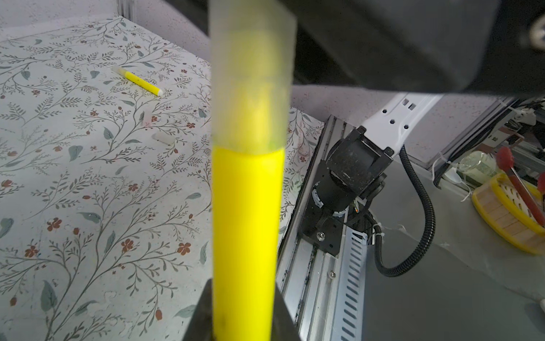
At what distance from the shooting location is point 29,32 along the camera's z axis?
1.625ft

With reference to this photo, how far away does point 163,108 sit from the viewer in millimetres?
494

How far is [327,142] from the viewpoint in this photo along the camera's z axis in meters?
0.625

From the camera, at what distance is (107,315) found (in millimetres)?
260

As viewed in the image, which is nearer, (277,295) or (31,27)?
(277,295)

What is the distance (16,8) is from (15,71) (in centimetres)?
20.0

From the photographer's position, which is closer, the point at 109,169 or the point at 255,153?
the point at 255,153

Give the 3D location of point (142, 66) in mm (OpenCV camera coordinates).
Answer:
(-327, -244, 561)

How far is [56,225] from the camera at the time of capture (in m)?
0.289

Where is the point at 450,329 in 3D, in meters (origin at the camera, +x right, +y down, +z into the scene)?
(0.263, 0.220, 0.420)

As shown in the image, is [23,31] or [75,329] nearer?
[75,329]

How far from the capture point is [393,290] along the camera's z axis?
42.3 centimetres

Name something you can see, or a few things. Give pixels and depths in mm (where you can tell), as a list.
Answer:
- clear pen cap (251, 87)
- yellow-rimmed basket (480, 200): 643 mm
- loose clear cap (163, 138)
- yellow pen (246, 238): 55 mm

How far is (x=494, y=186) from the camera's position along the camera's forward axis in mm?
626

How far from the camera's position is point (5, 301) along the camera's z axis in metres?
0.231

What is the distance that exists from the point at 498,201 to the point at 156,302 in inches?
28.02

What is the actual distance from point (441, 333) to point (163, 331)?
0.395 meters

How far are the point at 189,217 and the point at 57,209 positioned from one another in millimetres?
175
